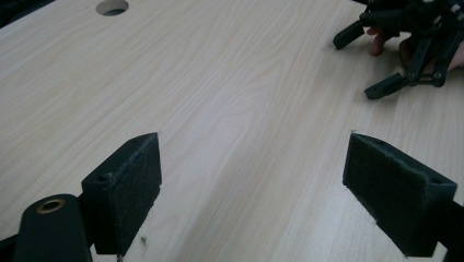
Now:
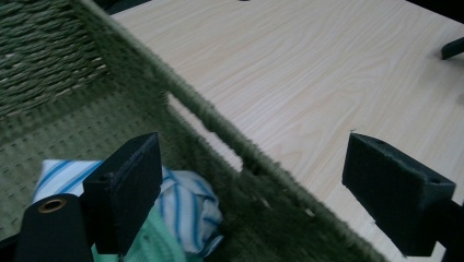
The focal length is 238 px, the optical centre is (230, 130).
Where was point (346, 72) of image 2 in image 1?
[234, 89]
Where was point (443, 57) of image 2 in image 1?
[337, 47]
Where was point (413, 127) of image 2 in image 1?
[309, 143]
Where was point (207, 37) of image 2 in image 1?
[63, 77]
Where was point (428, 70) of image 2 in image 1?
[324, 66]
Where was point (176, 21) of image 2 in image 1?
[22, 61]
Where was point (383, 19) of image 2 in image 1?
[276, 10]
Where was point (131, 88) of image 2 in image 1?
out of view
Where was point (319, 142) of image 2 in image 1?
[200, 194]
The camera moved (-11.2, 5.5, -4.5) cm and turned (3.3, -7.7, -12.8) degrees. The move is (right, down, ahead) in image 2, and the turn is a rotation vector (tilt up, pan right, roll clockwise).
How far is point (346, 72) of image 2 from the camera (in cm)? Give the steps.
In image 1: (234, 89)
Lens distortion: small
With the camera's turn undone = (234, 89) rotated by (-3.3, 7.7, 12.8) degrees = (273, 108)
Parallax in x = 273 - 346 = -73 px
Pixels from centre = 273 - 230 = 43 px
Depth = (focal length × move right - pixels from centre × move ahead) / parallax = (238 × (-11.2) - 43 × (-4.5)) / (-73) = (-2665.6 - (-193.5)) / (-73) = -2472.1 / (-73) = 33.9 cm
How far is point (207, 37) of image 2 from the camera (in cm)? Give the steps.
In image 1: (63, 77)
Lens distortion: small
With the camera's turn undone = (63, 77) rotated by (-3.3, 7.7, 12.8) degrees = (121, 65)
Parallax in x = 121 - 207 = -86 px
Pixels from centre = 121 - 230 = -109 px
Depth = (focal length × move right - pixels from centre × move ahead) / parallax = (238 × (-11.2) - (-109) × (-4.5)) / (-86) = (-2665.6 - 490.5) / (-86) = -3156.1 / (-86) = 36.7 cm
